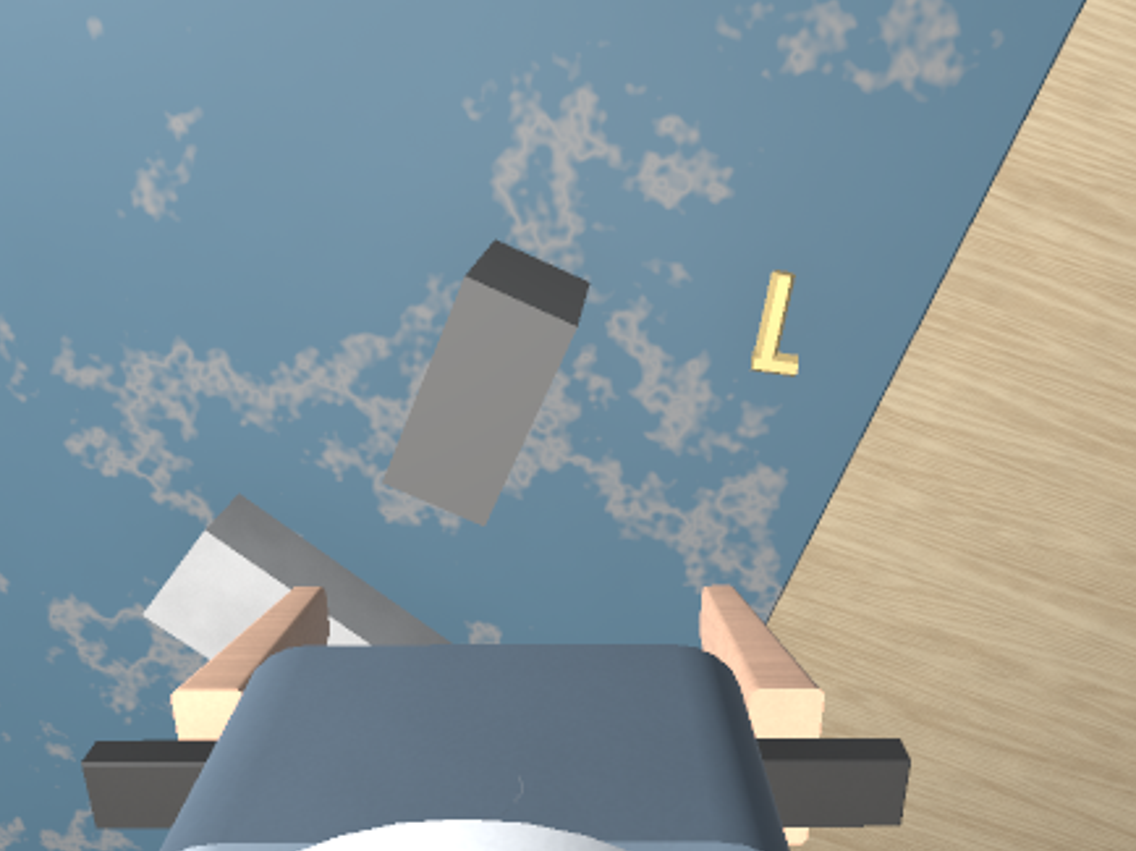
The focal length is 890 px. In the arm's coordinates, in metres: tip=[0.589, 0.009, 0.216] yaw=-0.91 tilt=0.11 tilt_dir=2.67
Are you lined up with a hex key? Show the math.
Hex key: pixel (773, 328)
Where the gripper would land: (584, 331)
Offset right in the picture ≈ 0.078 m
Offset up in the picture ≈ 0.006 m
Picture right, in the arm's axes = (cos(yaw), sin(yaw)) = (cos(-0.91), sin(-0.91)) = (0.614, -0.790)
Picture up, in the arm's axes = (-sin(yaw), cos(yaw)) = (0.790, 0.614)
Move = offset right · picture right + offset up · picture up = 0.078 · (0.614, -0.790) + 0.006 · (0.790, 0.614) = (0.053, -0.058) m
Target = tip + move = (0.589, 0.009) + (0.053, -0.058) = (0.642, -0.049) m
Distance to move = √(0.053² + (-0.058)²) = 0.079 m
Lined up (within 0.02 m)? 0.079 ≥ 0.02, so no
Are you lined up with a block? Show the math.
Block: pixel (485, 380)
Where the gripper would land: (584, 331)
Offset right in the picture ≈ -0.031 m
Offset up in the picture ≈ 0.000 m
Picture right, in the arm's axes = (cos(yaw), sin(yaw)) = (cos(-0.91), sin(-0.91)) = (0.614, -0.790)
Picture up, in the arm's axes = (-sin(yaw), cos(yaw)) = (0.790, 0.614)
Move = offset right · picture right + offset up · picture up = -0.031 · (0.614, -0.790) + 0.000 · (0.790, 0.614) = (-0.019, 0.024) m
Target = tip + move = (0.589, 0.009) + (-0.019, 0.024) = (0.570, 0.033) m
Distance to move = √((-0.019)² + 0.024²) = 0.031 m
Lined up (within 0.02 m)? 0.031 ≥ 0.02, so no
